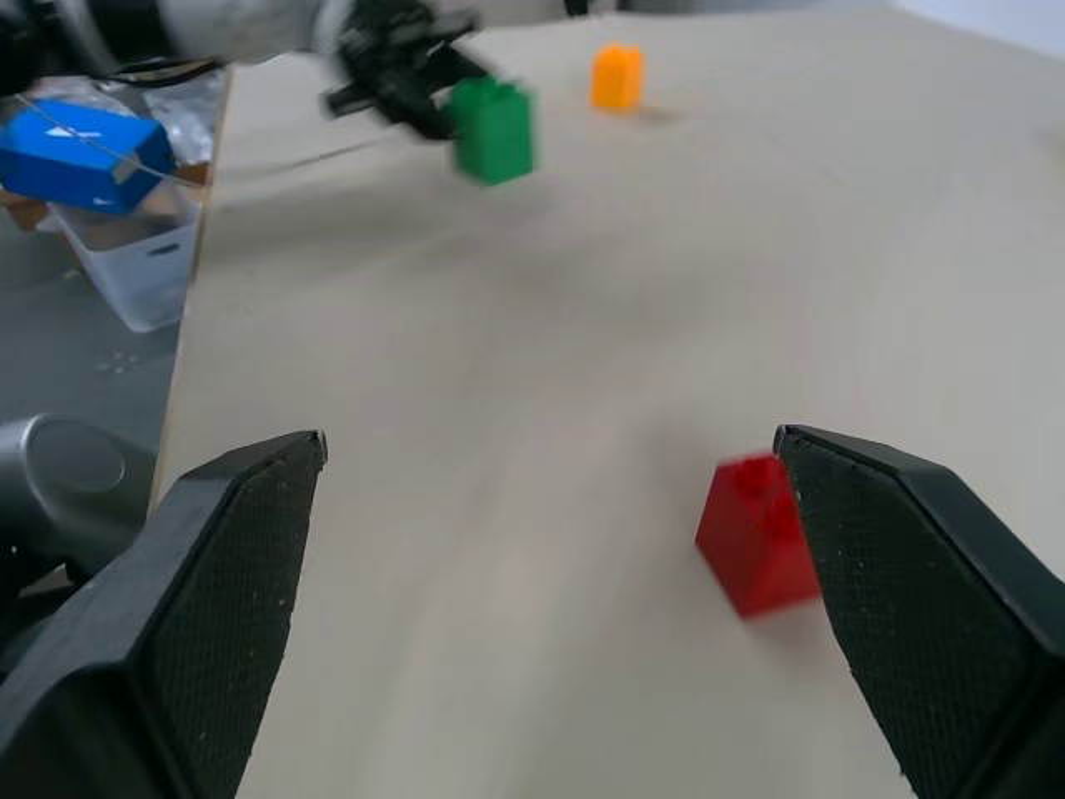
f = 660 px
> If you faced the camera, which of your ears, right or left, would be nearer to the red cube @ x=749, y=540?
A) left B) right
A
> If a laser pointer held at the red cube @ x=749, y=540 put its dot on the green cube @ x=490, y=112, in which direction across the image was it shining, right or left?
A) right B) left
B
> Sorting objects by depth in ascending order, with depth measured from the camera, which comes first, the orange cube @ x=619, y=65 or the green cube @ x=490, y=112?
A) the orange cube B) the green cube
B
